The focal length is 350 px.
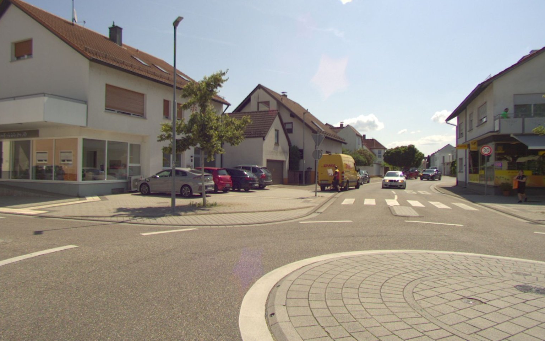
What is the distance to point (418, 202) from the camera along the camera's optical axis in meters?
17.2

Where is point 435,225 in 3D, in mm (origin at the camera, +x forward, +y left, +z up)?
(9765, -4293, -1409)

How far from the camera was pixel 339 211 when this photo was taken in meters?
13.9

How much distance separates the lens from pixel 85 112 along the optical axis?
55.5 feet

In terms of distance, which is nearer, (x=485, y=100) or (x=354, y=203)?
(x=354, y=203)

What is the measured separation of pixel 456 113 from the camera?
34131mm

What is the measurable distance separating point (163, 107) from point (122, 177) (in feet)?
16.5

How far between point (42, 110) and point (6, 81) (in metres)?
7.56

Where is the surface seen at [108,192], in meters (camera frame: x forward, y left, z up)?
(19.03, 9.05, -1.16)

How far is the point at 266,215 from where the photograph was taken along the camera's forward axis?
11828 mm

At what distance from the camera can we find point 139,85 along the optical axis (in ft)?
66.5

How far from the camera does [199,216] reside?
11.1 meters

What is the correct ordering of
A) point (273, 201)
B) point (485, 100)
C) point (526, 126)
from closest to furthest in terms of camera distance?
point (273, 201) → point (526, 126) → point (485, 100)

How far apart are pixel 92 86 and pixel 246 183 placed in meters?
10.1

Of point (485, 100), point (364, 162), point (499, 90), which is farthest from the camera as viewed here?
point (364, 162)

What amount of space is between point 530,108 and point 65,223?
25155mm

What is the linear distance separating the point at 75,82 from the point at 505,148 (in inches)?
1241

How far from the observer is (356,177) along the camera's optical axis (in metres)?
28.7

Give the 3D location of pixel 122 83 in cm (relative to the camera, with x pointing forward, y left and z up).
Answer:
(1905, 836, 472)

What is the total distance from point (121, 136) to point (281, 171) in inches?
622

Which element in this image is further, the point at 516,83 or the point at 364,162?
the point at 364,162

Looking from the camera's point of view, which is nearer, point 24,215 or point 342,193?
point 24,215

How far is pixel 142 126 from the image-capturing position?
2051cm
